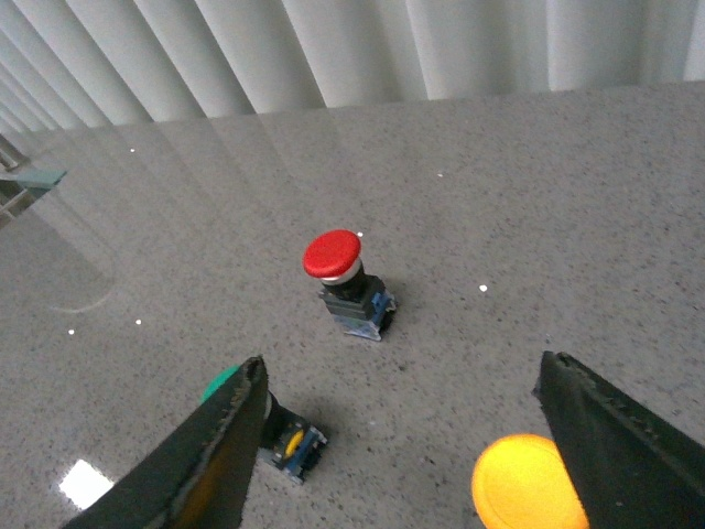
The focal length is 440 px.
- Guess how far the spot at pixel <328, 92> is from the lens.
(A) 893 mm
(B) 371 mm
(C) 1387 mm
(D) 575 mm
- D
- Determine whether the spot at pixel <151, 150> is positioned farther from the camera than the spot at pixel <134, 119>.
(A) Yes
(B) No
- B
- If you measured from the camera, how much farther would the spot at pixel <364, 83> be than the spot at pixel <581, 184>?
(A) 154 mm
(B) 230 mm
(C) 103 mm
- B
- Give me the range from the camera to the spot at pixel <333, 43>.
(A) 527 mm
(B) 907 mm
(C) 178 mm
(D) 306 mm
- A
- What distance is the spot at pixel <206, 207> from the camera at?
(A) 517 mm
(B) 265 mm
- A
